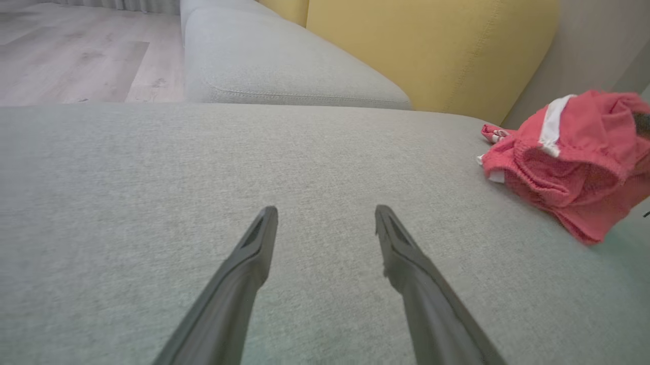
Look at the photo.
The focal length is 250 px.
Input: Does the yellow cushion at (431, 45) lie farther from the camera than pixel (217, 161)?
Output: Yes.
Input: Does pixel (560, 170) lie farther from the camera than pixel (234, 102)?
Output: No.
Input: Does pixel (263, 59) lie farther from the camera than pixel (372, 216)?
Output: Yes.
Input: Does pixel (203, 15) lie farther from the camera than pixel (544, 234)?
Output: Yes.
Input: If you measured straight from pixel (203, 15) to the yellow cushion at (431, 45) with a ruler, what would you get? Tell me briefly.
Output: Looks like 89.4 cm.
